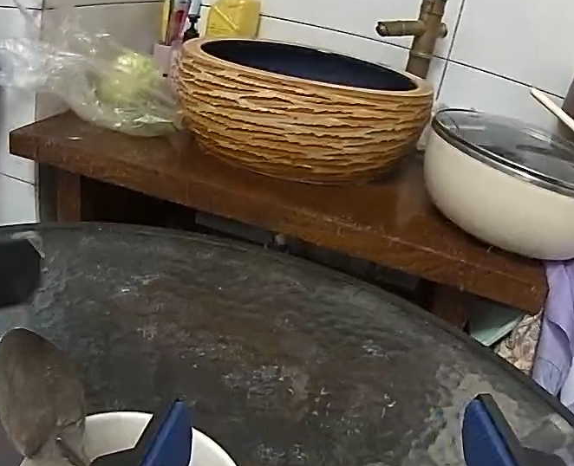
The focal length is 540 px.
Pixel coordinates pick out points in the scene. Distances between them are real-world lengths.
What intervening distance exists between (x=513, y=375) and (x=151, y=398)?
303 mm

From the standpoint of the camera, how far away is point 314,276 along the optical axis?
520mm

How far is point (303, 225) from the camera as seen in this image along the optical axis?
0.646 meters

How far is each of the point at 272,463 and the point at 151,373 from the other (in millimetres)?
111

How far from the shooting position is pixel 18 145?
0.745 m

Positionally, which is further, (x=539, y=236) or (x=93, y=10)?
(x=93, y=10)

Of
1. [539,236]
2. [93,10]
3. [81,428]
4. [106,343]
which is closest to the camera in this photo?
[81,428]

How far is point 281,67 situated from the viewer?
0.930 m

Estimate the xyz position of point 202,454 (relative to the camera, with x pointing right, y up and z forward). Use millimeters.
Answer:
(-33, -83, 189)

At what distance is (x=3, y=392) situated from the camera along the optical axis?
0.501 ft

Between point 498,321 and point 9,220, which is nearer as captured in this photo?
point 498,321

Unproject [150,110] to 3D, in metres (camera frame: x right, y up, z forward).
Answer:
(-0.202, 0.181, 0.756)

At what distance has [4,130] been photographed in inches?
32.65

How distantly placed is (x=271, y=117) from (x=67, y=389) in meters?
0.515

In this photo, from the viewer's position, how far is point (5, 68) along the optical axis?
2.237 feet

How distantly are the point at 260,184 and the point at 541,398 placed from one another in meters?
0.436

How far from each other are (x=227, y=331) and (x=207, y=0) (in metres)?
0.855

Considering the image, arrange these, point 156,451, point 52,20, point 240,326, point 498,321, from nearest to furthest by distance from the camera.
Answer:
point 156,451
point 240,326
point 498,321
point 52,20

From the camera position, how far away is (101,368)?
357 mm

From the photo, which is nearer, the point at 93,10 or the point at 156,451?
the point at 156,451

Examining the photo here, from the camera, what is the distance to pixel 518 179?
56.4cm

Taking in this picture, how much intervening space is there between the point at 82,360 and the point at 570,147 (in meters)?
0.652

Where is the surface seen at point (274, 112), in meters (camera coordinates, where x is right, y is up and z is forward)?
(-0.016, 0.148, 0.642)
